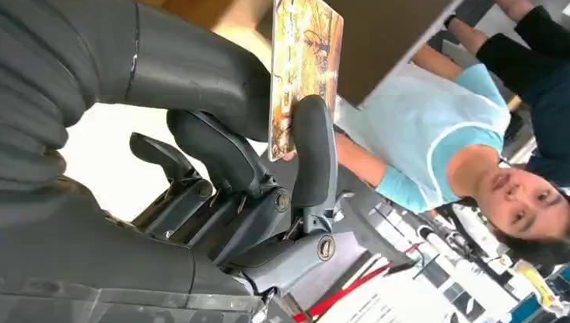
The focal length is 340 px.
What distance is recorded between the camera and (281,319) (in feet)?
4.52

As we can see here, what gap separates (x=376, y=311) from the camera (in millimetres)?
6959

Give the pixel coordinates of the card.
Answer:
(305, 57)

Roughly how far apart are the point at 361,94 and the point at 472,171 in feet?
2.11

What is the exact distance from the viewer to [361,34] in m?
0.30

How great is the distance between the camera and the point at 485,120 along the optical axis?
79.7 cm

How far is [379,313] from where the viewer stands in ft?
22.72

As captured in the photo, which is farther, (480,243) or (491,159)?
(480,243)

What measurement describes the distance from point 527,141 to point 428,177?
220.0cm

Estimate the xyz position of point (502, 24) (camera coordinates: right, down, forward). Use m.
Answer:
(1.779, -1.119, 2.676)

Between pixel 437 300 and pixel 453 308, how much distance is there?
12.58 inches

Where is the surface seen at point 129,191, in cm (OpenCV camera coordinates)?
(-23.2, 4.6, 51.2)

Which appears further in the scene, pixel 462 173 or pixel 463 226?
pixel 463 226

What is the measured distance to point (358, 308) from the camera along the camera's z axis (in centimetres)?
715.6

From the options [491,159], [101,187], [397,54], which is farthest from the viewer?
[491,159]

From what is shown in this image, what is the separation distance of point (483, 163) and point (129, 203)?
754 mm

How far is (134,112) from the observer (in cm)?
42.8

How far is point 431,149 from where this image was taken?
830 mm
